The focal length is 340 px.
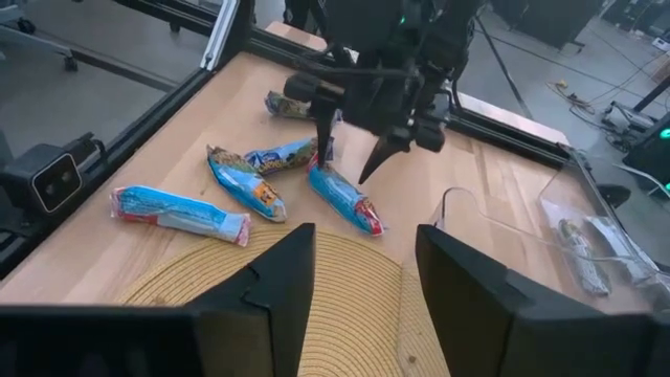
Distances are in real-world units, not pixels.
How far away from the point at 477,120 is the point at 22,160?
693 mm

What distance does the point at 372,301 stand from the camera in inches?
13.60

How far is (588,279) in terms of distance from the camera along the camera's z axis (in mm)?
447

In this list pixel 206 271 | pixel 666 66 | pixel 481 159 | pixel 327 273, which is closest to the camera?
pixel 206 271

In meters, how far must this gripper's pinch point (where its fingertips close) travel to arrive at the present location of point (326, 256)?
0.265

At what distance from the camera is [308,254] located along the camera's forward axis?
0.284ft

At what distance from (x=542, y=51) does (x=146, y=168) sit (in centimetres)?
614.1

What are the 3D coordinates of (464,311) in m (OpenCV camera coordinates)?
(0.030, 0.028, 0.077)

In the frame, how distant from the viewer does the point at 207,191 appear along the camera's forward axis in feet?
1.247

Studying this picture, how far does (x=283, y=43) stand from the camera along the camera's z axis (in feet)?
2.146

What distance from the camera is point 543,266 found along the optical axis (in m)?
0.464

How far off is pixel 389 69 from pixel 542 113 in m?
3.724

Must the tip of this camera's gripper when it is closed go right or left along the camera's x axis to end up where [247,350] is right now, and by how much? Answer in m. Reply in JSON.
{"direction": "left", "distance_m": 0.022}

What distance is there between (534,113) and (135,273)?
149.14 inches

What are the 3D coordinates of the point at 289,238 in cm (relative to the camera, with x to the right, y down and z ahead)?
(-1.2, 1.4, 9.1)

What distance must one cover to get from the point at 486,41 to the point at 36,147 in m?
5.336

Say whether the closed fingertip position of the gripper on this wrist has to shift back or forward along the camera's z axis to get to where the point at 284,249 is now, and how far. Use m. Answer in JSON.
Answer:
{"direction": "back", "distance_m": 0.026}

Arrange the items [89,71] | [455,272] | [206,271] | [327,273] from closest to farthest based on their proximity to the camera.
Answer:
1. [455,272]
2. [206,271]
3. [327,273]
4. [89,71]

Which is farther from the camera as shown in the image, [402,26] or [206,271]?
[206,271]

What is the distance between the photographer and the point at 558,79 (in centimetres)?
441.0

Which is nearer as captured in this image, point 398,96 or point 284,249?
point 284,249

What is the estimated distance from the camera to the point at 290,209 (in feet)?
1.306

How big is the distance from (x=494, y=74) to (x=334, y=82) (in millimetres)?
4059

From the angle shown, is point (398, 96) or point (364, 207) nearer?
point (398, 96)

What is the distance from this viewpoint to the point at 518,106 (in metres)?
3.349

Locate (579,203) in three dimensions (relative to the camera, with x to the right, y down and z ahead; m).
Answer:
(0.376, 0.025, 0.511)

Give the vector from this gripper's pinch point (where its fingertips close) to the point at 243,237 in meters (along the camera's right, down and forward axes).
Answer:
(-0.101, 0.032, 0.231)
